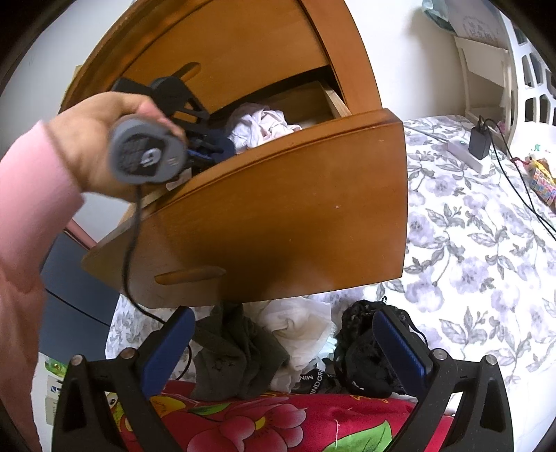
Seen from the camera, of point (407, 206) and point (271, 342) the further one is point (271, 342).
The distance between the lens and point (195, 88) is 20.8 cm.
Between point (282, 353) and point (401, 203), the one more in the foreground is point (401, 203).
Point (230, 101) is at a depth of 22.8 cm.
